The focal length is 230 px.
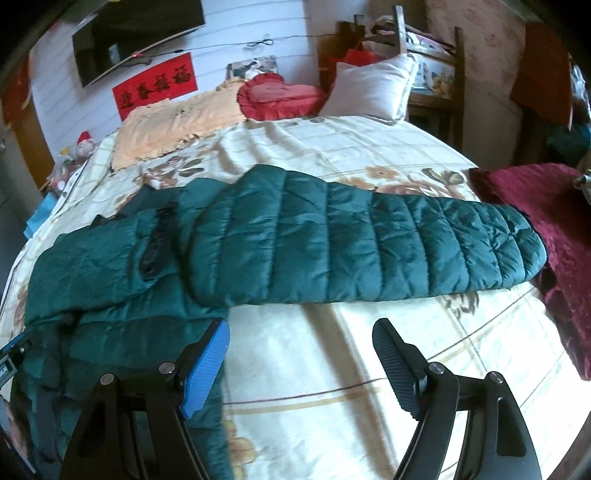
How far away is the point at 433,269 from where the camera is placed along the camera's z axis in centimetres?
17.5

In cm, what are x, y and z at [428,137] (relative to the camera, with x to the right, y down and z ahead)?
(33.9, -32.1, 45.4)

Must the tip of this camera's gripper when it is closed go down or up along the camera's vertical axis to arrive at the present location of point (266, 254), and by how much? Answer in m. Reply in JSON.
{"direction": "up", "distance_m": 0.043}

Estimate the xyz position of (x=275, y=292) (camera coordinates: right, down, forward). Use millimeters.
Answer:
(-16, 22, 165)

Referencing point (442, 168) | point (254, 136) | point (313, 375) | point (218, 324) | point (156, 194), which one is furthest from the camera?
point (254, 136)

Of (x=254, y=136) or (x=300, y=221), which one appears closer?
(x=300, y=221)

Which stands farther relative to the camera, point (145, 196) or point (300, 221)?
point (145, 196)

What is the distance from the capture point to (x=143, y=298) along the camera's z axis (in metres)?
0.188

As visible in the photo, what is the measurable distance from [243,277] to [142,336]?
4.37 inches

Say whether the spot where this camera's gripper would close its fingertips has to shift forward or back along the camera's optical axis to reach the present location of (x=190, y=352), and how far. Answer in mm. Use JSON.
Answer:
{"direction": "back", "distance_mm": 49}

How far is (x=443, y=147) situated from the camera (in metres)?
0.412

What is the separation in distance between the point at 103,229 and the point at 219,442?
317 millimetres

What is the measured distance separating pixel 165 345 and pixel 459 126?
1.240 meters

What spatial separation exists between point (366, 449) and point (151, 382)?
14.1 centimetres

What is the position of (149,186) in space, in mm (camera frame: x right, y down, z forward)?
(-258, -131, 320)

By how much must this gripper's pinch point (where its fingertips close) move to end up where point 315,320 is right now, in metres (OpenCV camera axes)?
(0.014, 0.012, 0.056)

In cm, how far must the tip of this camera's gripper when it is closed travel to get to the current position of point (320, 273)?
5.2

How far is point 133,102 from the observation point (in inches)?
30.06

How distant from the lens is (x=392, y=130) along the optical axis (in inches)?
18.92

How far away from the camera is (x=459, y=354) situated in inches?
5.74

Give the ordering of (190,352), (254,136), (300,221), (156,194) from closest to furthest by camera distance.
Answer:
(190,352) < (300,221) < (156,194) < (254,136)

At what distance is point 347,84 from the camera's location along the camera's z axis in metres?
0.644

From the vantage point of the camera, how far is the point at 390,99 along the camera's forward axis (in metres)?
0.517

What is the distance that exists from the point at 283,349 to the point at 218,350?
0.282 ft

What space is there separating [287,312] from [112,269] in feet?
0.679

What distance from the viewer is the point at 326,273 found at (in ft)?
0.563

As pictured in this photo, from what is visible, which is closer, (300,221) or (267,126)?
(300,221)
